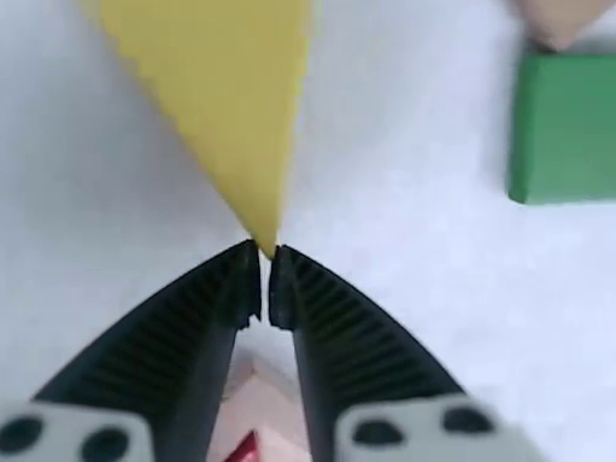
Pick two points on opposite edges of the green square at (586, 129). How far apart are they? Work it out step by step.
Real span ≈ 4.0 cm
Edges: (583, 201), (590, 55)
Span in the image = √((590 - 583)² + (201 - 55)²) = 146 px
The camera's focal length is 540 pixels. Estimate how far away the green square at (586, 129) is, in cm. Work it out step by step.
Distance from the camera = focal length · real span / span in the image = 540 · 4.0 / 146 = 14.8 cm
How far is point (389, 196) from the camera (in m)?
0.15
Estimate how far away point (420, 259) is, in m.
0.15
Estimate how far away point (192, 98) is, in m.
0.13
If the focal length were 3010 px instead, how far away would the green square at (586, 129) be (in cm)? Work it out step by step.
Distance from the camera = focal length · real span / span in the image = 3010 · 4.0 / 146 = 82.5 cm
